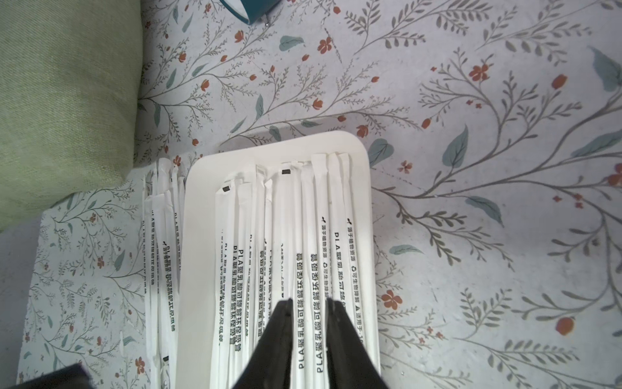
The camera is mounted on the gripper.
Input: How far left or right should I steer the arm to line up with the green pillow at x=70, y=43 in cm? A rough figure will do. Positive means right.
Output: -26
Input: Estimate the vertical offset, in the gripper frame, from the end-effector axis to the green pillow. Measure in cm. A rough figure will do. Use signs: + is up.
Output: 12
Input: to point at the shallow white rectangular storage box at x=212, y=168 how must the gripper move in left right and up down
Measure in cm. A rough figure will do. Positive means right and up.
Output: (-10, 0)
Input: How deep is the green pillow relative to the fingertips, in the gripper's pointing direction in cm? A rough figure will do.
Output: 21
